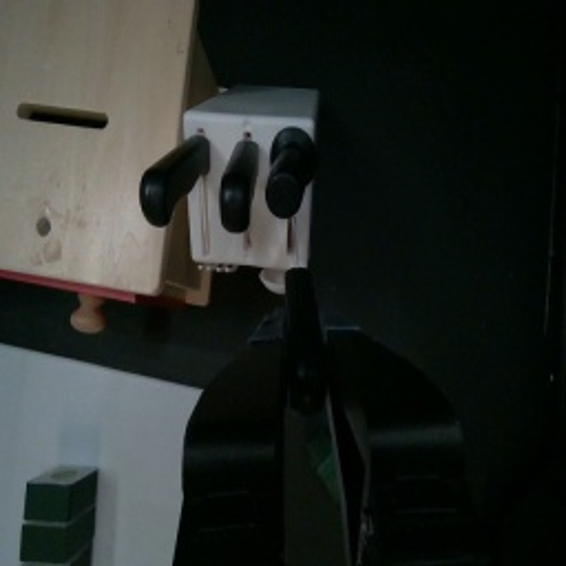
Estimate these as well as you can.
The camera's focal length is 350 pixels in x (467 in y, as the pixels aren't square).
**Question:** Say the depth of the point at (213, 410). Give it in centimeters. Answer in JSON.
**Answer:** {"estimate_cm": 7.7}

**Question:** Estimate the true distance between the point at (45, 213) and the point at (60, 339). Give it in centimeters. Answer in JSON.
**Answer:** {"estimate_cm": 14.6}

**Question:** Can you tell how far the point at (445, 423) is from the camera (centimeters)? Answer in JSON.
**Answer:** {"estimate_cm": 7.2}

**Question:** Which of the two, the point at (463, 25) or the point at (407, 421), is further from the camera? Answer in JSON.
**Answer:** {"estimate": "point at (463, 25)"}

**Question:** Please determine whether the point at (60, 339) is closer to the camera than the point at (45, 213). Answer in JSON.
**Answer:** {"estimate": false}

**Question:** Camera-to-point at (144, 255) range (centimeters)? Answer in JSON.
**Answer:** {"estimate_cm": 20.1}

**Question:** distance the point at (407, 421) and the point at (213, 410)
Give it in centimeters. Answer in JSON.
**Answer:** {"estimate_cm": 4.2}

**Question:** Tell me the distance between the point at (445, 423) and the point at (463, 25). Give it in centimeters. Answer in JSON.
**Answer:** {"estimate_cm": 33.7}

